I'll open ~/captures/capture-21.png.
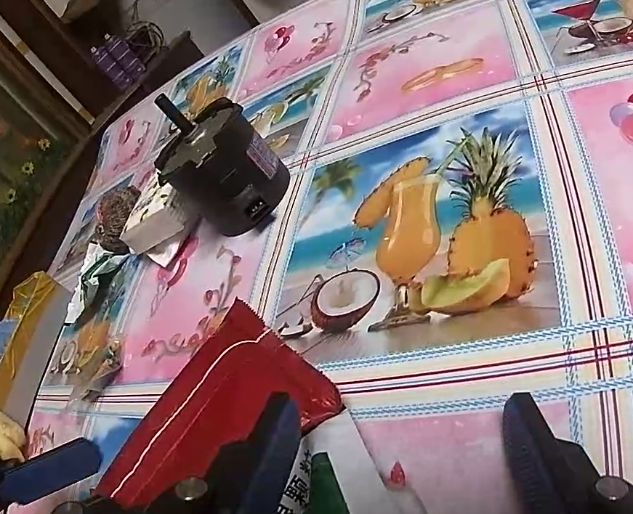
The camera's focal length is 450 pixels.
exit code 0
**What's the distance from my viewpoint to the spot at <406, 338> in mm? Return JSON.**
{"estimate_mm": 154}

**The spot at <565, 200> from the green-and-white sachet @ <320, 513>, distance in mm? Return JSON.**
{"estimate_mm": 136}

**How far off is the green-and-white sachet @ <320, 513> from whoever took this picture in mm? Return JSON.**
{"estimate_mm": 105}

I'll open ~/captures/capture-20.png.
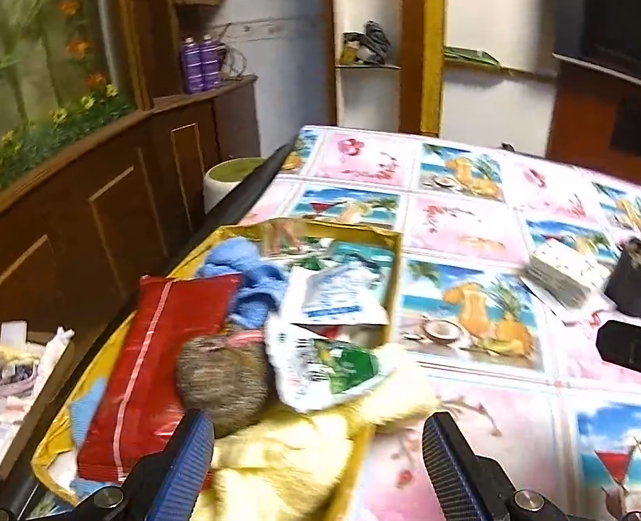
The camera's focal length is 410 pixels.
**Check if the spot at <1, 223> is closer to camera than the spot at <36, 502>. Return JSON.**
{"estimate": false}

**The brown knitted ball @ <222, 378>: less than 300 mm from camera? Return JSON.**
{"estimate": true}

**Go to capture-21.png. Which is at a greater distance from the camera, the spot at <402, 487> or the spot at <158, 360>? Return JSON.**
{"estimate": "spot at <158, 360>"}

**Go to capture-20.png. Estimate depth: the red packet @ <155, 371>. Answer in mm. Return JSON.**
{"estimate_mm": 223}

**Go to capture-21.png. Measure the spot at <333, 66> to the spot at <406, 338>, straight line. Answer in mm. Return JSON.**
{"estimate_mm": 275}

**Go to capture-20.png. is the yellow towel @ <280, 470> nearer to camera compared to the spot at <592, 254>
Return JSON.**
{"estimate": true}

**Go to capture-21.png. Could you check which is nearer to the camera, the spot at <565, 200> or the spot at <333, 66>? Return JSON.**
{"estimate": "spot at <565, 200>"}

